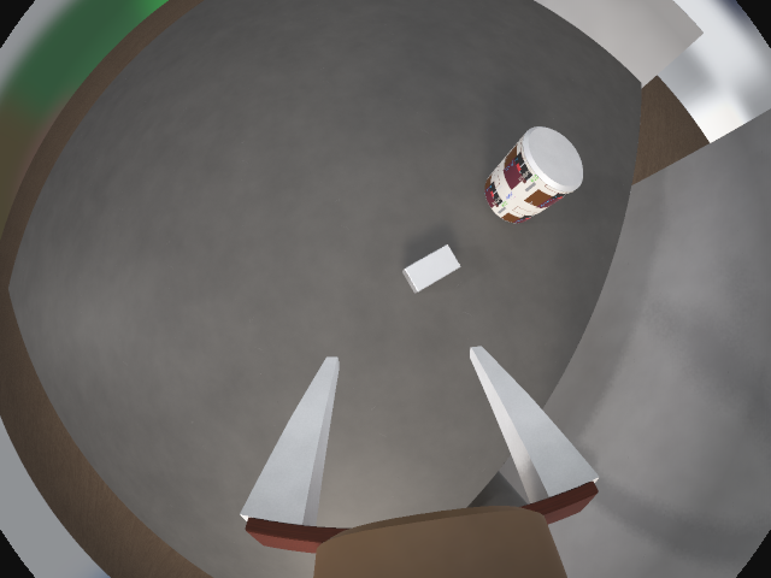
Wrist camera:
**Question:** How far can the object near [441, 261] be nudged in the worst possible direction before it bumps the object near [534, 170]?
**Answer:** 3 inches

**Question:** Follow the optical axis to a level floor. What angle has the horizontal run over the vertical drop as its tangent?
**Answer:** 6 deg

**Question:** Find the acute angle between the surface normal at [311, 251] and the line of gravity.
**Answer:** 0 deg

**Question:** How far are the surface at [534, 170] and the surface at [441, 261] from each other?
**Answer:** 5 inches

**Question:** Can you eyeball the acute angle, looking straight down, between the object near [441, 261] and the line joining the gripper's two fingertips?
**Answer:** 26 deg

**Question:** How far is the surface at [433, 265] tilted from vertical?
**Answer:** 90 deg

